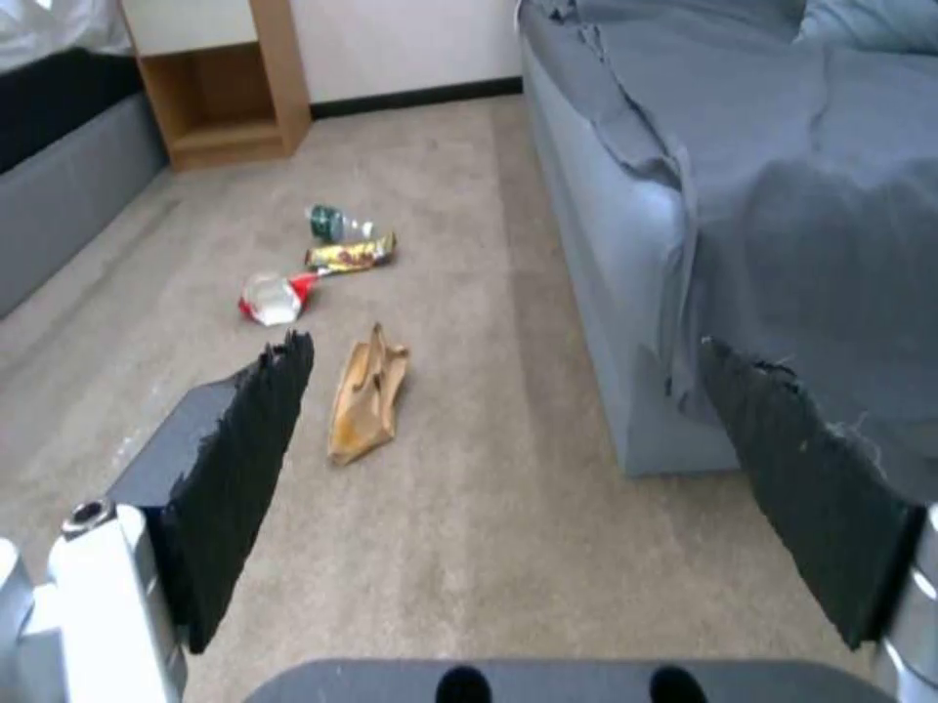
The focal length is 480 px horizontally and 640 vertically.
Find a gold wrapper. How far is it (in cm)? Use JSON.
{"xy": [353, 257], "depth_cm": 106.4}
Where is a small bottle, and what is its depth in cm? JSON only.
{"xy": [330, 223], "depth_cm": 111.2}
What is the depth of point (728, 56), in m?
0.683
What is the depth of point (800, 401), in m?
0.091
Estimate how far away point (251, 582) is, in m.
0.579
